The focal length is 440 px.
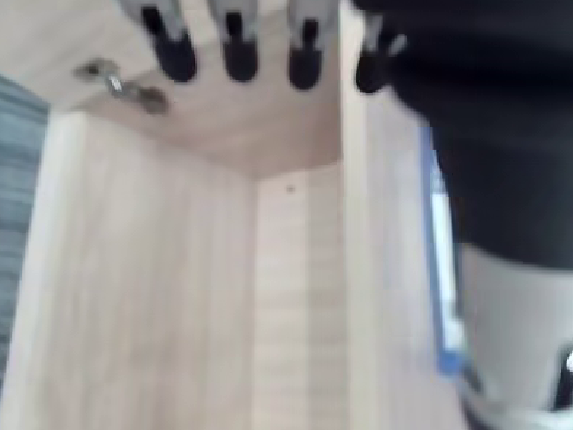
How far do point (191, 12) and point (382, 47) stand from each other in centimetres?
31.5

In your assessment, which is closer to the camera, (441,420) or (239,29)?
(239,29)

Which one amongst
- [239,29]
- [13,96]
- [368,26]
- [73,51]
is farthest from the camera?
[13,96]

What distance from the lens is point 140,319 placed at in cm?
57.6

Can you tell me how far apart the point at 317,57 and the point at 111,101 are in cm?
44.6

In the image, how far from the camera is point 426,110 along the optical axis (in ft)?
0.157

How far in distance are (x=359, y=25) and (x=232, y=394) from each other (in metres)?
0.552

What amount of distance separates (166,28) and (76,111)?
1.594 feet

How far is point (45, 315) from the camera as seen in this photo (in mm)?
496

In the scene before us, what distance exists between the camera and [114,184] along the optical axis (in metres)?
0.566

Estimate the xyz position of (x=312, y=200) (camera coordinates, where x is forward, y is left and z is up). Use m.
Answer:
(0.706, -0.043, 0.026)

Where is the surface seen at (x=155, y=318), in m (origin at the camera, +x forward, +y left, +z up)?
(0.591, 0.170, -0.132)

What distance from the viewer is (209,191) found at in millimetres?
687

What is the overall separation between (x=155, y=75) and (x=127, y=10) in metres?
0.370

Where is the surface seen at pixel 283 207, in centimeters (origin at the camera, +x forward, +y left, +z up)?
(73.6, 0.4, 1.5)

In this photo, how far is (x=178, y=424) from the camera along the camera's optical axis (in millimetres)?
597

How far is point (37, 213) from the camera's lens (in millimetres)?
544

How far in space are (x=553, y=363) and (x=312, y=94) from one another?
461 millimetres

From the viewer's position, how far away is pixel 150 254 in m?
0.598

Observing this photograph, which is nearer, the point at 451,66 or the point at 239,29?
the point at 451,66

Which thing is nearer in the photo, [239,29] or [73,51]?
[239,29]

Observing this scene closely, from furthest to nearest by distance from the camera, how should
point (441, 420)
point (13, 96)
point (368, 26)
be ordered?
point (13, 96), point (441, 420), point (368, 26)

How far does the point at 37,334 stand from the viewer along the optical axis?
0.498m
